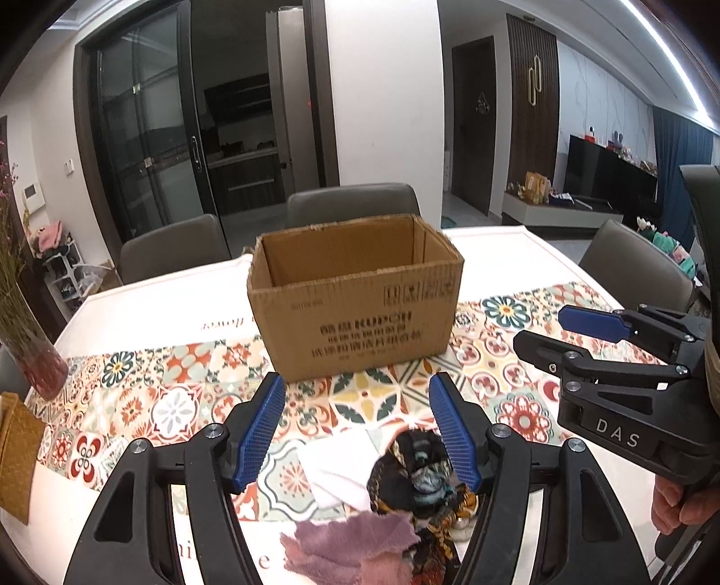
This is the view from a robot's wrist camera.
- Out of the spot at pixel (147, 322) and the spot at pixel (354, 84), which one is the farther away? Reply in plain English.
- Of the spot at pixel (147, 322) and the spot at pixel (354, 84), the one with the larger depth is the spot at pixel (354, 84).
- In terms of depth, which comes first from the camera: the spot at pixel (567, 275) or the spot at pixel (236, 241)? Reply in plain English.
- In the comparison between the spot at pixel (567, 275) and the spot at pixel (236, 241), the closer to the camera is the spot at pixel (567, 275).
- Nearer to camera: the spot at pixel (406, 349), or the spot at pixel (334, 284)? Reply in plain English.
- Between the spot at pixel (406, 349) and the spot at pixel (334, 284), the one more in the foreground is the spot at pixel (334, 284).
